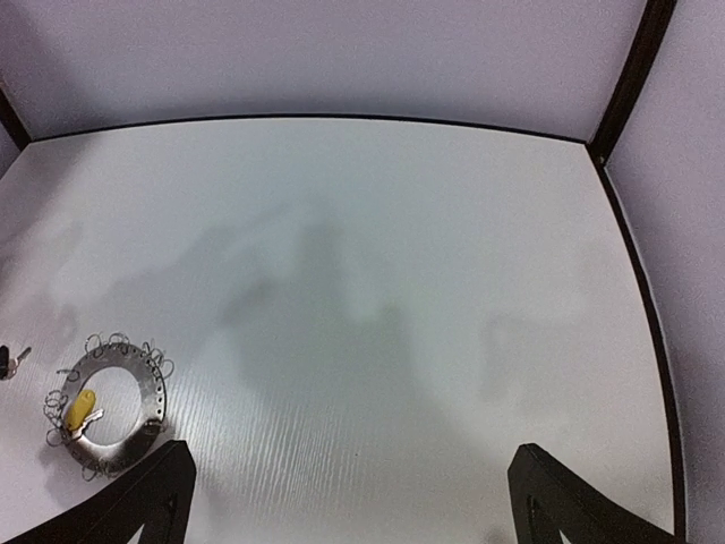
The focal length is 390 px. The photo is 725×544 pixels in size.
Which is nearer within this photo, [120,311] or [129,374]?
[129,374]

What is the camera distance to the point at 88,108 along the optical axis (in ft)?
1.97

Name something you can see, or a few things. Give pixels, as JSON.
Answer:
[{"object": "hoop", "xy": [135, 436]}]

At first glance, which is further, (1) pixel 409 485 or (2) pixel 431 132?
(2) pixel 431 132

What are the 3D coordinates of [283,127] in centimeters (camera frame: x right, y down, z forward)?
(-10.3, -21.6, 54.6)

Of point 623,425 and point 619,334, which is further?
point 619,334

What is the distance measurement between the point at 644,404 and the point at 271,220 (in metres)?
0.45

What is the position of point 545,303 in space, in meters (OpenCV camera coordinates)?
(0.197, 0.031, 0.363)

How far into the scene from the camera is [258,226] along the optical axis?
1.437 feet

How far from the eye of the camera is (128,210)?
471mm

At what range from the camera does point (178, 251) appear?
1.393 feet

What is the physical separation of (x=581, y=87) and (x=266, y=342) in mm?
567

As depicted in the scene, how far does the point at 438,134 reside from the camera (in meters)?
0.52

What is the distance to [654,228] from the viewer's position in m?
0.41

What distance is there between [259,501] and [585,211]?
48.3cm

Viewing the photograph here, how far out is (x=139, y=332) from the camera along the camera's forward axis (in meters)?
0.37

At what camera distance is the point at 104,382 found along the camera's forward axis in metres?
0.34

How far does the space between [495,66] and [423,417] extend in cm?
48.0
